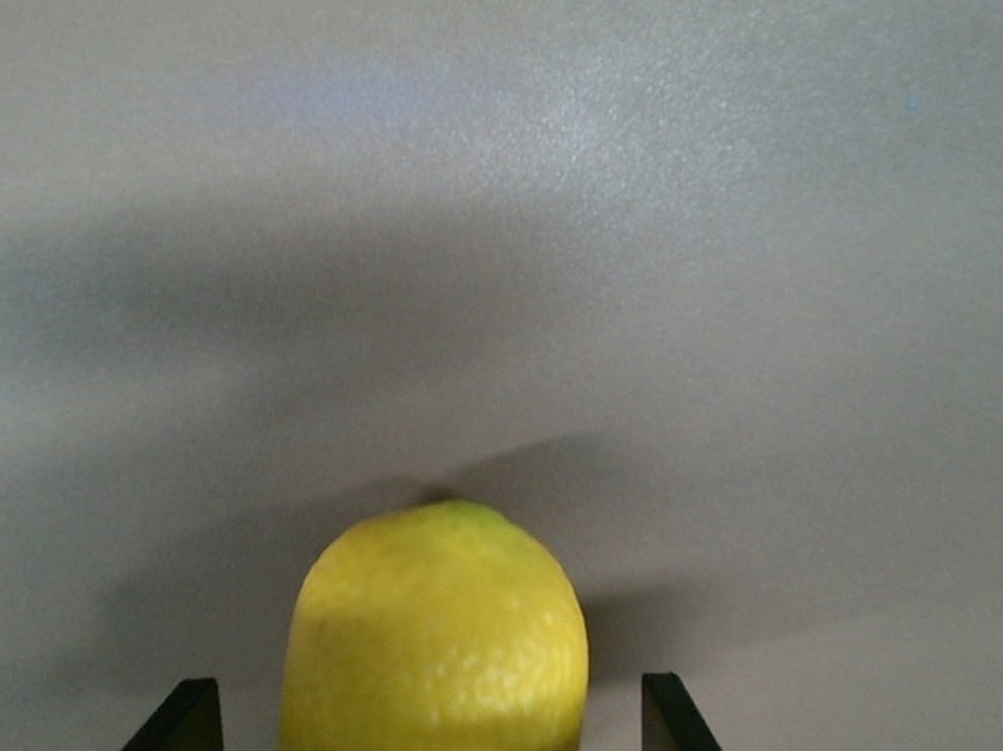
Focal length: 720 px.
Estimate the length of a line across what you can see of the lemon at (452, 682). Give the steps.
Real size: about 5.7 cm
Edges: (284, 682), (585, 682)
Apparent size = 585 - 284 = 301 px
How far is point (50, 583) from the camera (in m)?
0.174
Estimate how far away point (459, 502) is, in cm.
15.6
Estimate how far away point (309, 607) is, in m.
0.137
